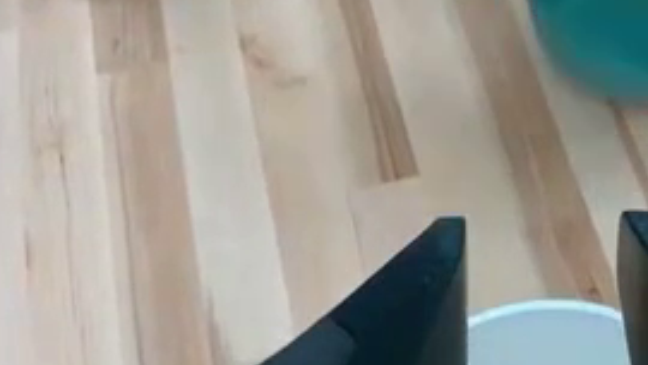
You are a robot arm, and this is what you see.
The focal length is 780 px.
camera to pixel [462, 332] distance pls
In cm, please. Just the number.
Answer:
9.2
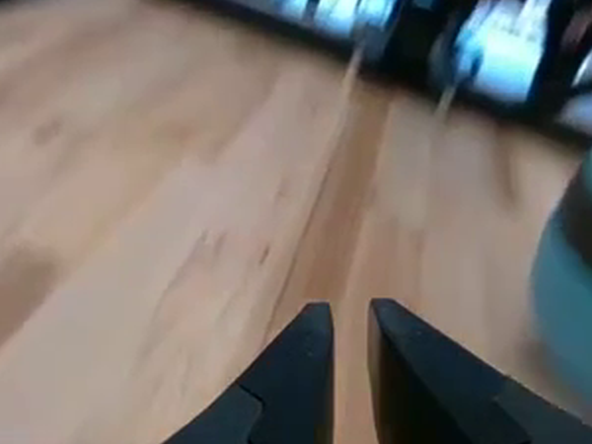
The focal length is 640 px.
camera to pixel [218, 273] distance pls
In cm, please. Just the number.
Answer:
34.2
